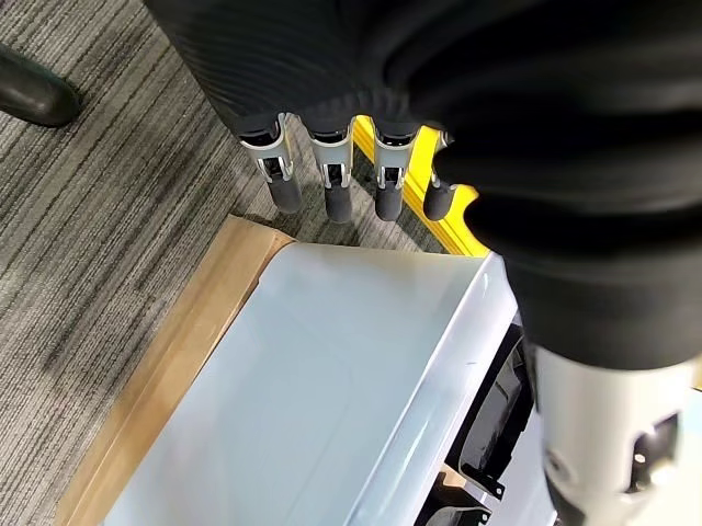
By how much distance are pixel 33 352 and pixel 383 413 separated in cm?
51.5

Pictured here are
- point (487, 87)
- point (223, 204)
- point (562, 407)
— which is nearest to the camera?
point (487, 87)

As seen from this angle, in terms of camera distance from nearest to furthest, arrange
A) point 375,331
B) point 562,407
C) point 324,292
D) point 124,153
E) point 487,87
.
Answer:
1. point 487,87
2. point 562,407
3. point 375,331
4. point 324,292
5. point 124,153

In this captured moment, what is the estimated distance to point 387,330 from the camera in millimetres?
222

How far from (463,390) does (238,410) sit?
208 mm

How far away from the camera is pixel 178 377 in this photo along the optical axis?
0.417 metres

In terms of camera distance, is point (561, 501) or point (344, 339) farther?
point (344, 339)

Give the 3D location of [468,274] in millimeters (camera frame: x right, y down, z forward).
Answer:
(65, -5, 201)

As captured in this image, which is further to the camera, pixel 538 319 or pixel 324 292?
pixel 324 292

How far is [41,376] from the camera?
1.510 ft

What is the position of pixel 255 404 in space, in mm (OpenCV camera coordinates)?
(-85, 101, 284)

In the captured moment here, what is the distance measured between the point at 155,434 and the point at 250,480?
22.1cm

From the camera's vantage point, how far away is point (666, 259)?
0.161 feet

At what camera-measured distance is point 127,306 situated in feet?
1.653

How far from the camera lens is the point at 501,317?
172mm

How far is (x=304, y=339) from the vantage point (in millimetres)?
286

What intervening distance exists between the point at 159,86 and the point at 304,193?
261 mm

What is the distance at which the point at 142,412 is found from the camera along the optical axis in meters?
0.435

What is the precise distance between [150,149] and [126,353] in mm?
299

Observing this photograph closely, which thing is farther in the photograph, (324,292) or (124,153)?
(124,153)

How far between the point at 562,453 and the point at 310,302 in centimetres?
24.4

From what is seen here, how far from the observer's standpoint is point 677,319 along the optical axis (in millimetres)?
55

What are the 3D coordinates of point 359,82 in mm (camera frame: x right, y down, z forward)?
(0, -40, 69)
